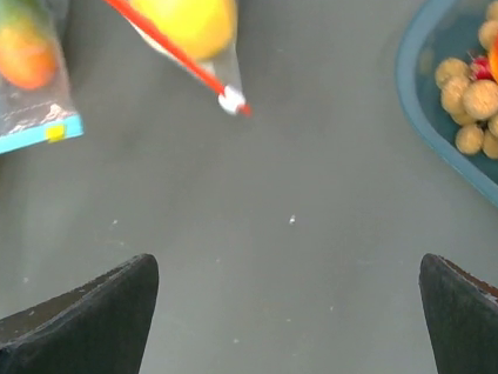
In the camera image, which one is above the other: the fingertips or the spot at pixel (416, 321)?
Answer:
In the camera image, the fingertips are above the spot at pixel (416, 321).
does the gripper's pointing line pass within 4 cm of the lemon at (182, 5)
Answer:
No
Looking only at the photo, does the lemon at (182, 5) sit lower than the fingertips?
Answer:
No.
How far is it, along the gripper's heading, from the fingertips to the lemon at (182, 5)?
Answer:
23.5 cm ahead.
